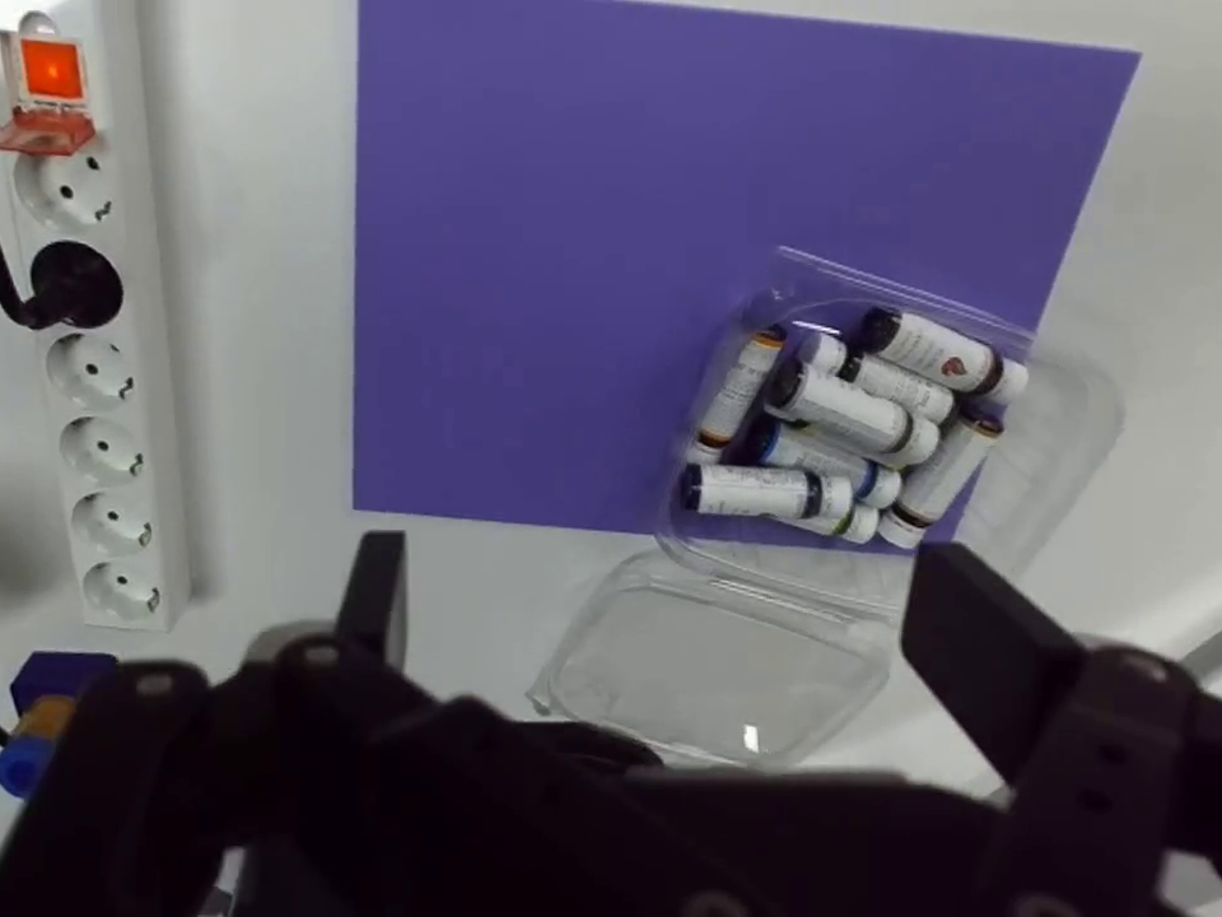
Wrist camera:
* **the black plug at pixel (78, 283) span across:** 0.037 meters.
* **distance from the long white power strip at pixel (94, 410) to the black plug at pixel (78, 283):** 0.067 meters.
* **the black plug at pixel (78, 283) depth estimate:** 0.401 meters.
